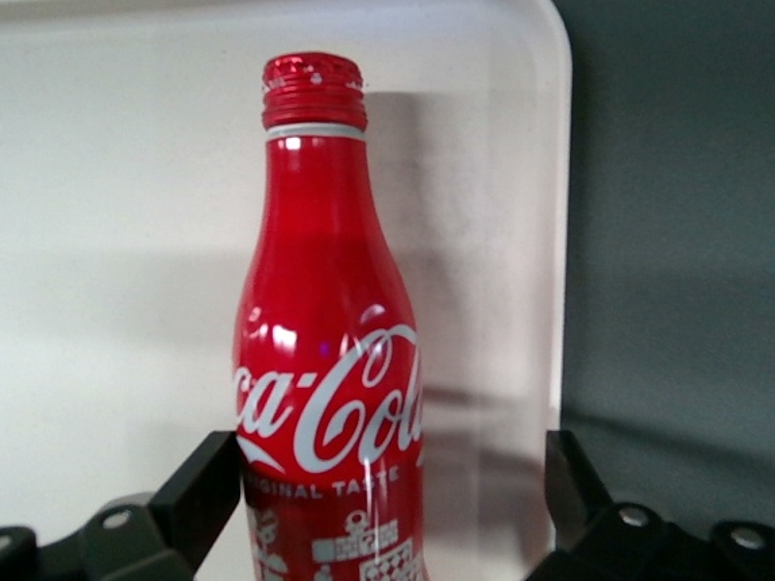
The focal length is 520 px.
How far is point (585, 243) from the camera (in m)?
0.172
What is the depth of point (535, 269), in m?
0.174
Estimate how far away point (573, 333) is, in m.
0.174
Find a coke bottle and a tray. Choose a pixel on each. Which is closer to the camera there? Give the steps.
Coke bottle: at (331, 342), depth ≈ 12.5 cm
Tray: at (130, 139), depth ≈ 20.0 cm
Compare the depths: 12.5 < 20.0
Closer to the camera: coke bottle
